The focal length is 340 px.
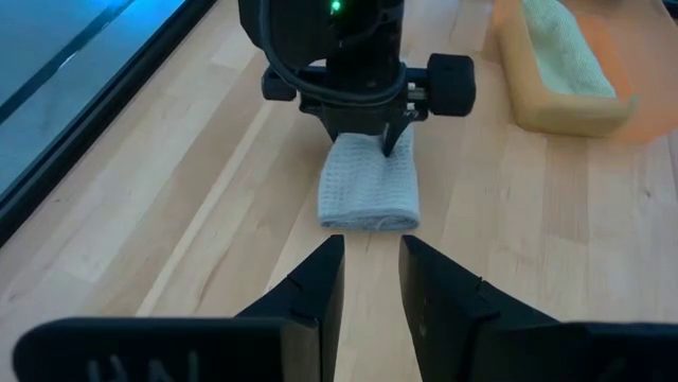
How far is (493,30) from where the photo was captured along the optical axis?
19.38 inches

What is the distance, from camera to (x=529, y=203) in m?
0.358

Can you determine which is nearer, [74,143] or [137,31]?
[74,143]

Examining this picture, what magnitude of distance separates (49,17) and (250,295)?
7.318ft

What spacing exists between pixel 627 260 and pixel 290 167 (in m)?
0.349

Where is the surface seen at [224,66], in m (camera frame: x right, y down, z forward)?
(-0.148, -0.160, 0.428)

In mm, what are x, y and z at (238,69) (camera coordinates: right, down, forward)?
(-129, -156, 427)

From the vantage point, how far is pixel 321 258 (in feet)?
0.283

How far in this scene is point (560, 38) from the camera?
401 mm

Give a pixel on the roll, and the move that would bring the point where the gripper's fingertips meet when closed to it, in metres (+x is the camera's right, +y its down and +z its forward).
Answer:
(370, 191), offset (0.017, -0.022, 0.227)

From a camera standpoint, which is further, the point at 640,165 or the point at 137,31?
the point at 137,31

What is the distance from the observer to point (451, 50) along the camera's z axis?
466mm

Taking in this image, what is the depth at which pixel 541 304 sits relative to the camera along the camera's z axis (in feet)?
1.011

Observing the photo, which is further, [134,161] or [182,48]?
[182,48]

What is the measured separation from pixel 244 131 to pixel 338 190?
0.130 meters

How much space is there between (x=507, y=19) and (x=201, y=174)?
429mm

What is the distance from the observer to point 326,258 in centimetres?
8.6

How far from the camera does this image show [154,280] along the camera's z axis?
29.9cm
